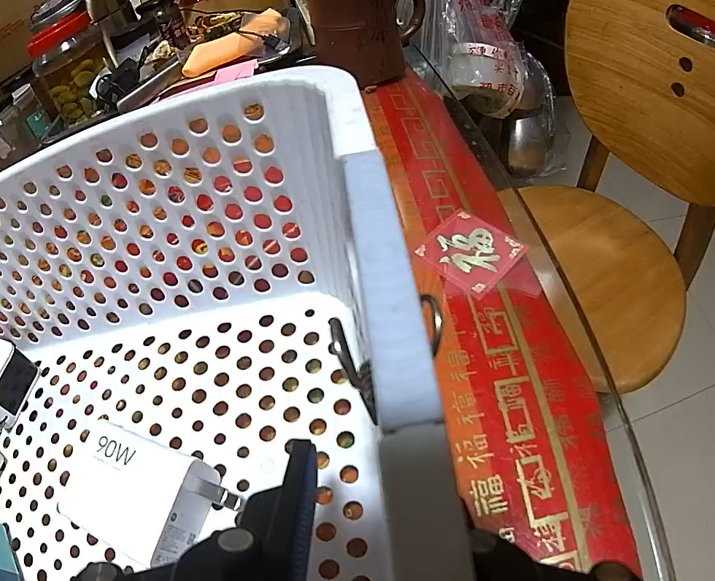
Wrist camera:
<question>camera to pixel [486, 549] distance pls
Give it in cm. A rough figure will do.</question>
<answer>roughly 7 cm</answer>
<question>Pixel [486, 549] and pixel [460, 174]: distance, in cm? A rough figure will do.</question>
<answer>roughly 27 cm</answer>
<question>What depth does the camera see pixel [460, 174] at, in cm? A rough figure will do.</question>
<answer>roughly 31 cm</answer>
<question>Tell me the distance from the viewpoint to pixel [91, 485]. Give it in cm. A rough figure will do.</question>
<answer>roughly 15 cm</answer>
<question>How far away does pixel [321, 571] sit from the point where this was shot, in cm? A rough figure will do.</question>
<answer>roughly 15 cm</answer>
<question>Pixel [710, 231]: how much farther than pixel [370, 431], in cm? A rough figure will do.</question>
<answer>roughly 45 cm</answer>
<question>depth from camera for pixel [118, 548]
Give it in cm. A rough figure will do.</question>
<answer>roughly 13 cm</answer>
